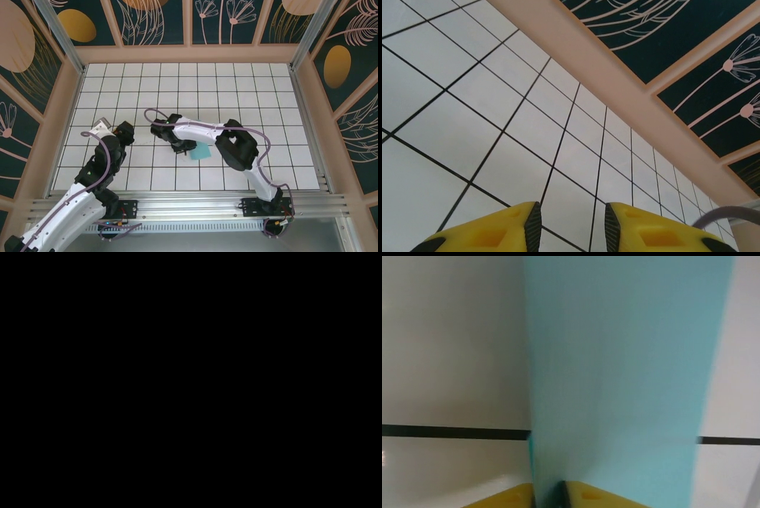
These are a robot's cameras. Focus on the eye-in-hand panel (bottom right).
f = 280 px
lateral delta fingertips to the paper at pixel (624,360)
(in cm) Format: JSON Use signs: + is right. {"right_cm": 2.7}
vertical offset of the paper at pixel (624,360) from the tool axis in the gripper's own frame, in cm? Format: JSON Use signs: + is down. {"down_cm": -3.6}
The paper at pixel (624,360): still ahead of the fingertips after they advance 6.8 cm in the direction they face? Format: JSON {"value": false}
